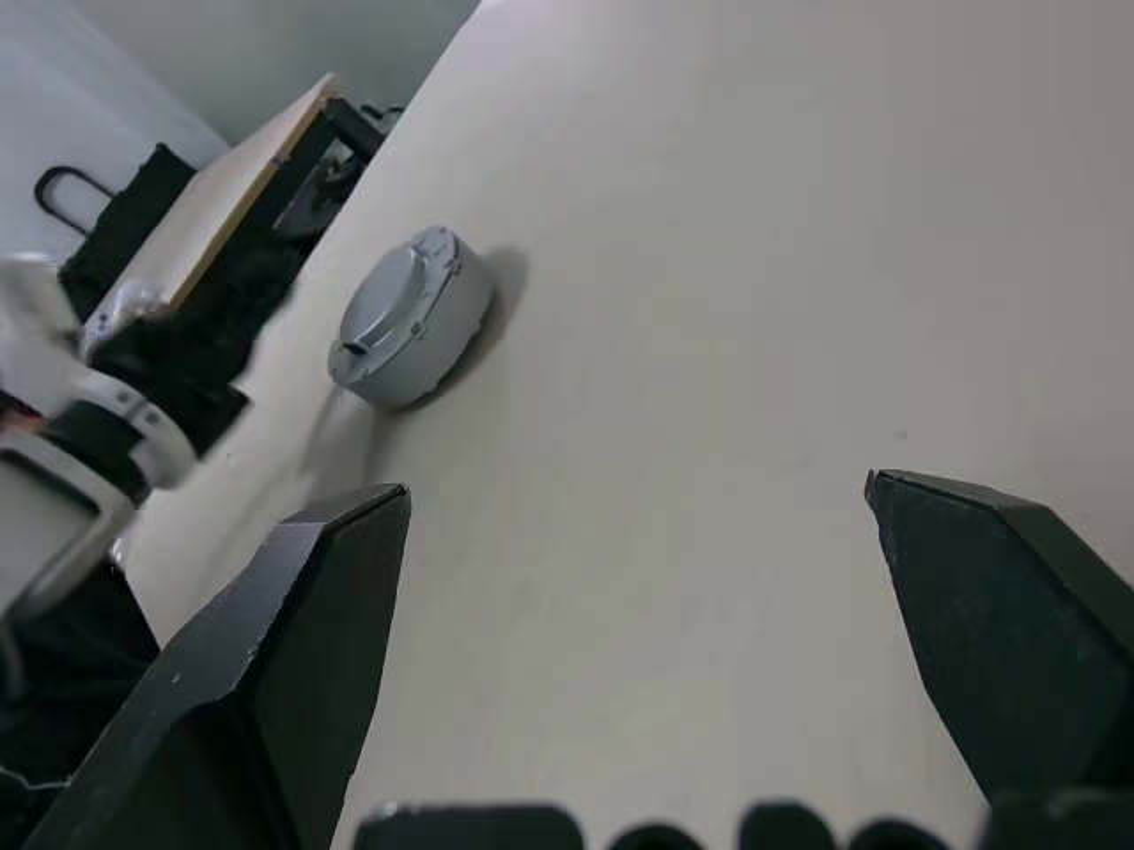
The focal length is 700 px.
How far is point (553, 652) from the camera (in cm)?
19.0
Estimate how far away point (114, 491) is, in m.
0.29
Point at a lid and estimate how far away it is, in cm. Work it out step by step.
Position in the image: (403, 305)
Endpoints: (359, 397), (463, 241)
Apparent span = √((463 − 359)² + (397 − 241)²) = 187 px
Physical span ≈ 8.4 cm
Distance from the camera = focal length × physical span ÷ apparent span = 700 × 8.4 ÷ 187 = 31.4 cm
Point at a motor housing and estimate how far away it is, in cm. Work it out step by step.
Position in the image: (429, 351)
Endpoints: (358, 395), (465, 243)
Apparent span = √((465 − 358)² + (395 − 243)²) = 186 px
Physical span ≈ 8.2 cm
Distance from the camera = focal length × physical span ÷ apparent span = 700 × 8.2 ÷ 186 = 30.9 cm
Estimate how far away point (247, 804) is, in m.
0.06
